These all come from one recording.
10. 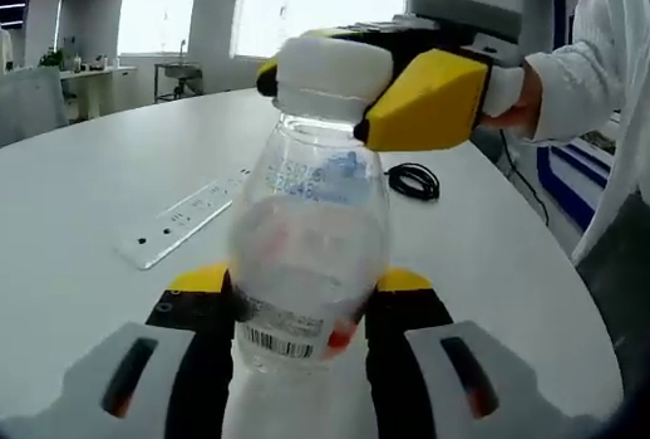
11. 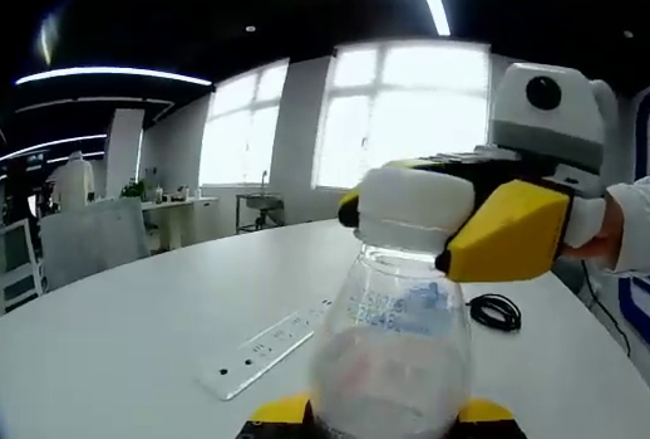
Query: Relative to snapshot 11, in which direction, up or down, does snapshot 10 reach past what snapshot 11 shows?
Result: down
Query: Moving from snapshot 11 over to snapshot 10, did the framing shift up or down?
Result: down
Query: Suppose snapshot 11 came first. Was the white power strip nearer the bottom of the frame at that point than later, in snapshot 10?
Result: yes
